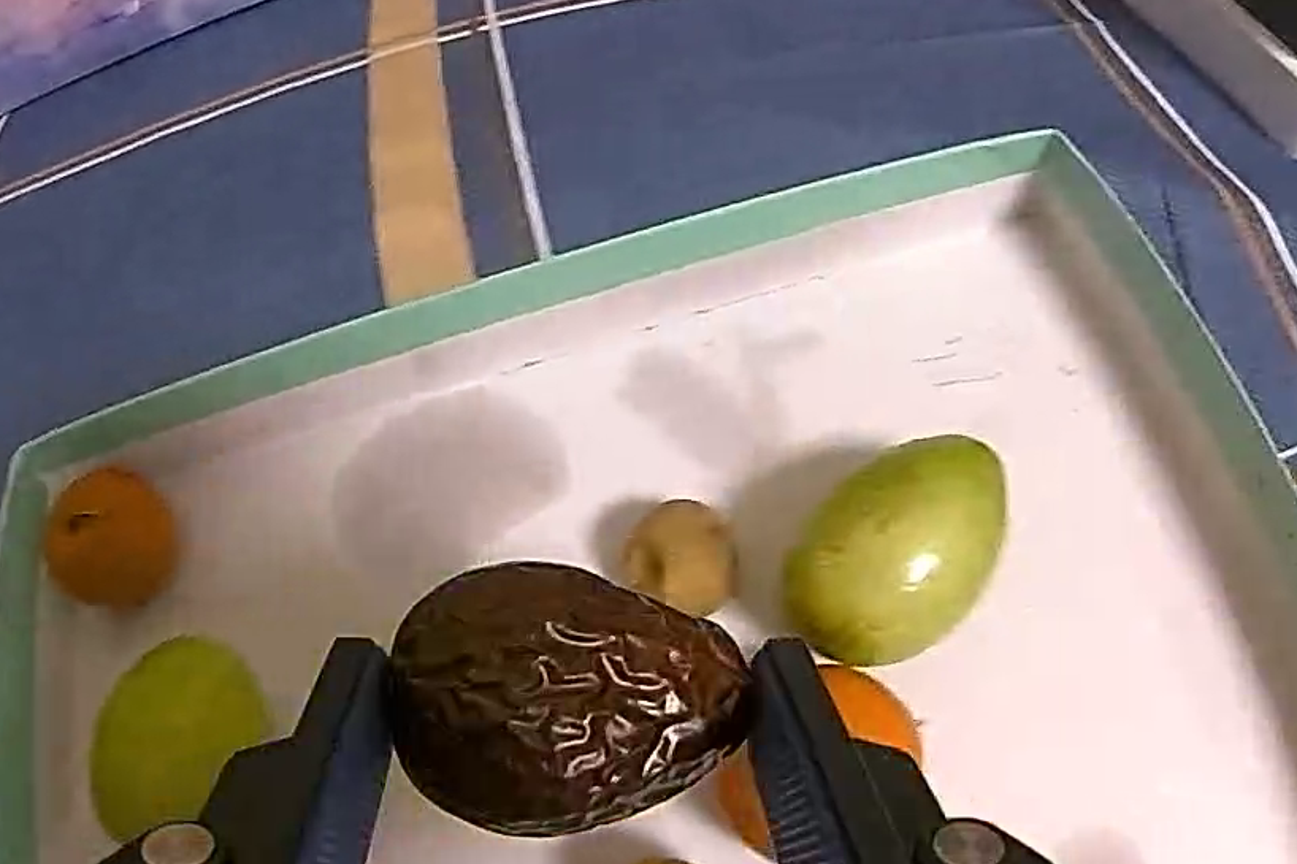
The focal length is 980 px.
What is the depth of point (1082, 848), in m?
0.160
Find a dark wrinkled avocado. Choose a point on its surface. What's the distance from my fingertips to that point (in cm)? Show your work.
Where the fingertips would meet: pixel (567, 681), depth ≈ 12.9 cm
Dark wrinkled avocado: pixel (560, 701), depth ≈ 10.5 cm
Forward = object depth - fingertip depth = 10.5 - 12.9 = -2.4 cm
Right of the fingertips ≈ -0.1 cm
Down from the fingertips ≈ -0.4 cm
Straight-line distance = sqrt(forward^2 + right^2 + down^2) = sqrt((-2.4)^2 + (-0.1)^2 + (-0.4)^2) = 2.4 cm
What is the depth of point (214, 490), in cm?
24.8
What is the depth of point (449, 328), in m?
0.236
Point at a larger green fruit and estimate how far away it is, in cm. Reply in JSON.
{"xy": [902, 544], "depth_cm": 16.7}
